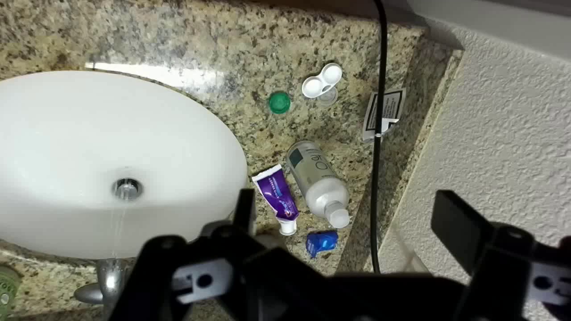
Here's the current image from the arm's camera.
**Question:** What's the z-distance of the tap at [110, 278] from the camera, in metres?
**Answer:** 0.494

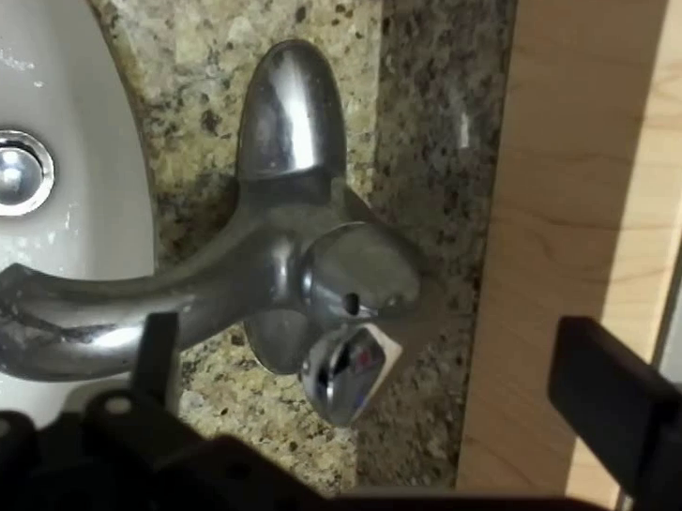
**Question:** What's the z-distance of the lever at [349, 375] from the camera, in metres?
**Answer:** 0.169

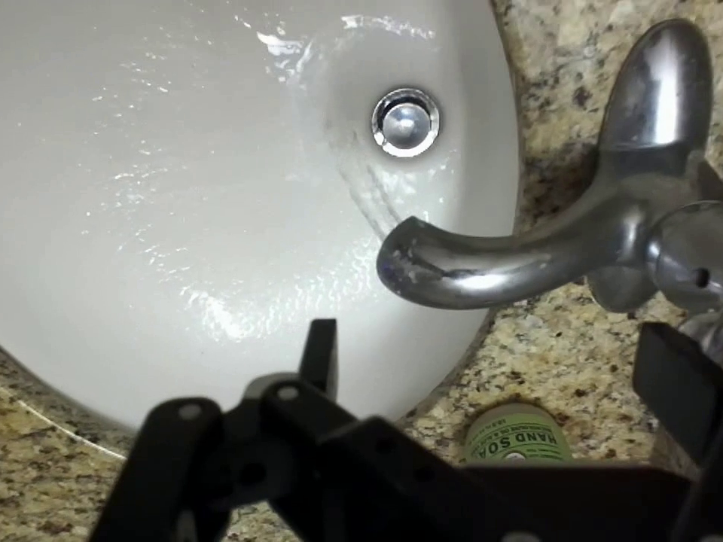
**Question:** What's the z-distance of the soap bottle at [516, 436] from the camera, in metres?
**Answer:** 0.343

